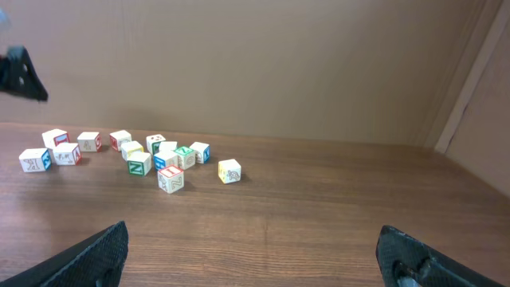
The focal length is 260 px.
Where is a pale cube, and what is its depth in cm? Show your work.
Position in the image: (34, 158)
Edge pixels: (35, 148), (35, 171)
Apparent size = 171 − 148 = 23 px
Real size ≈ 3.9 cm
Distance from the camera = focal length × real size / apparent size = 260 × 3.9 / 23 = 44.1 cm
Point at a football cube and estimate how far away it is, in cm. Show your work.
Position in the image: (170, 174)
Edge pixels: (170, 165), (170, 193)
Apparent size = 193 − 165 = 28 px
Real size ≈ 4.5 cm
Distance from the camera = focal length × real size / apparent size = 260 × 4.5 / 28 = 41.8 cm
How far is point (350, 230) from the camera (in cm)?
36.6
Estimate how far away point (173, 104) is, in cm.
60.7
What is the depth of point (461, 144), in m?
0.61
